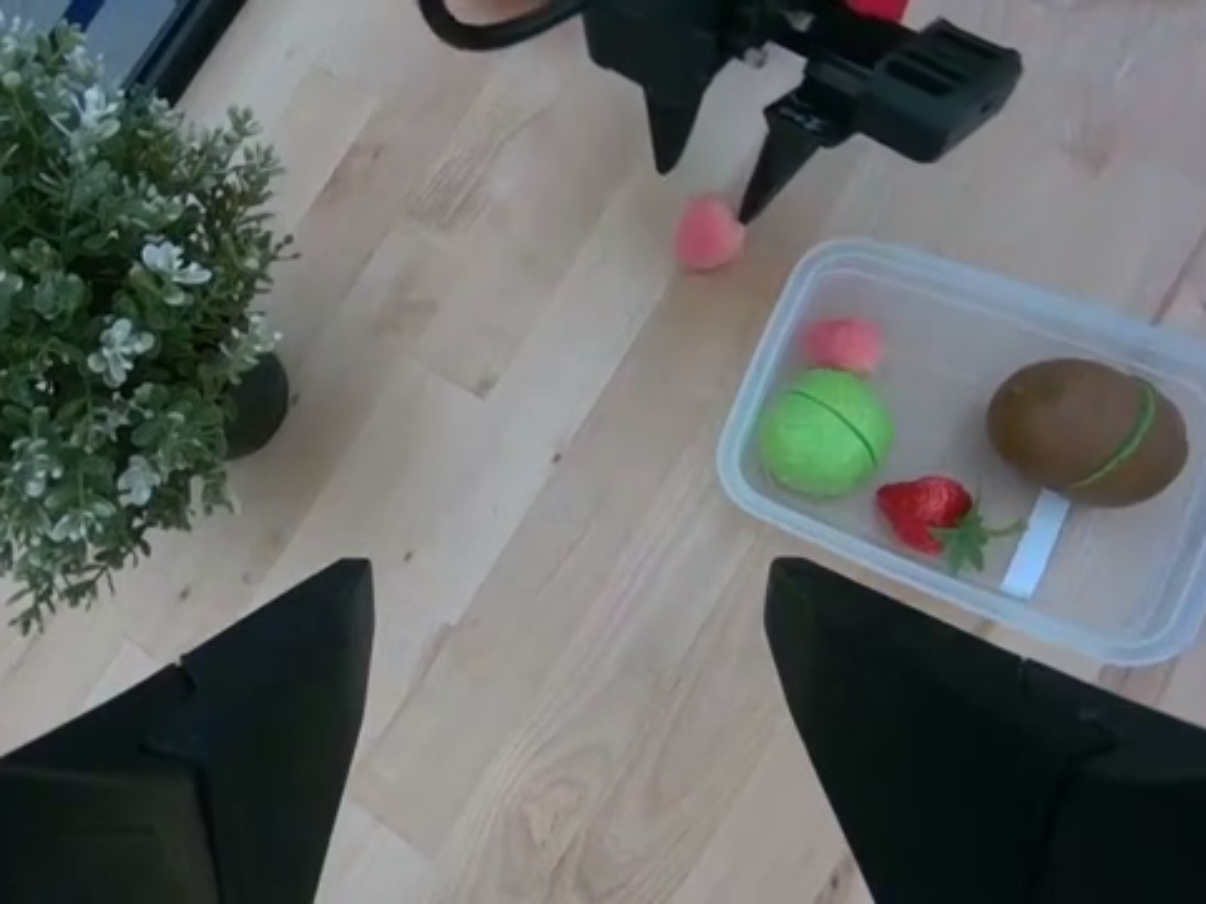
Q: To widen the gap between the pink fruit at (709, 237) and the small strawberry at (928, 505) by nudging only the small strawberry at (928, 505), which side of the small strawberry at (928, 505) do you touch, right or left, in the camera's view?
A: left
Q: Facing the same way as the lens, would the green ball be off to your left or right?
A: right
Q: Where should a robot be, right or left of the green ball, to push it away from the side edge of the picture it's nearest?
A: right
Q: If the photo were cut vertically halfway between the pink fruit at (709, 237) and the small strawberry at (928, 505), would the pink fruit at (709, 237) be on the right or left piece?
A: left
